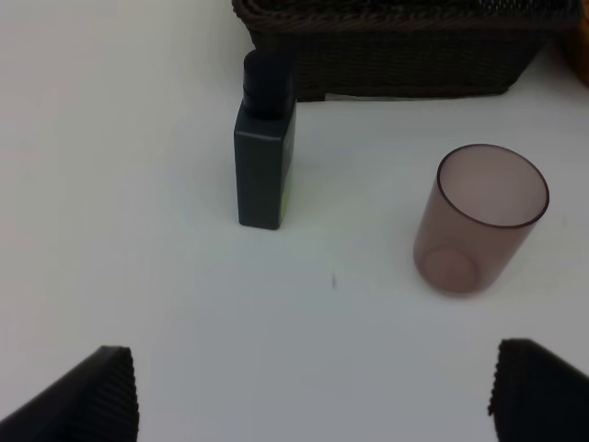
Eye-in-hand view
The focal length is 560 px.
Compute the position of the mauve cup relative to the camera in inches. Axis convention: x right, y up, z forward.
=> (5.5, 0.5, 15.6)
What is the 3D position of the bottle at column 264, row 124 relative to the camera, given as x, y, z in inches with axes x right, y up, z forward?
=> (-0.7, 2.4, 14.5)
